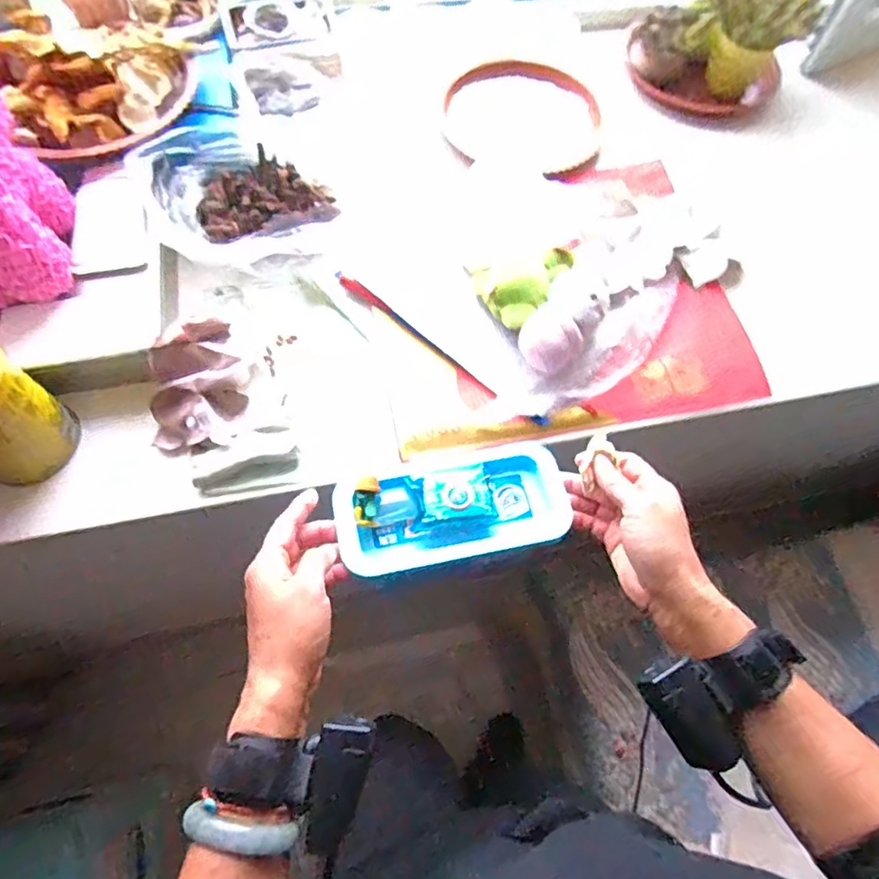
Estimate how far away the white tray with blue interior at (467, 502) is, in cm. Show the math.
Edge pixels: (336, 531), (565, 487)
Actual span ≈ 18.3 cm
Span in the image = √((565 - 336)² + (531 - 487)²) = 233 px
Focal length ≈ 570 px
Distance from the camera = focal length · actual span / span in the image = 570 · 18.3 / 233 = 44.8 cm
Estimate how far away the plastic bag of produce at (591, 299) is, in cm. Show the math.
Edge pixels: (523, 363), (685, 203)
Actual span ≈ 26.9 cm
Span in the image = √((685 - 523)² + (363 - 203)²) = 228 px
Distance from the camera = focal length · actual span / span in the image = 570 · 26.9 / 228 = 67.2 cm
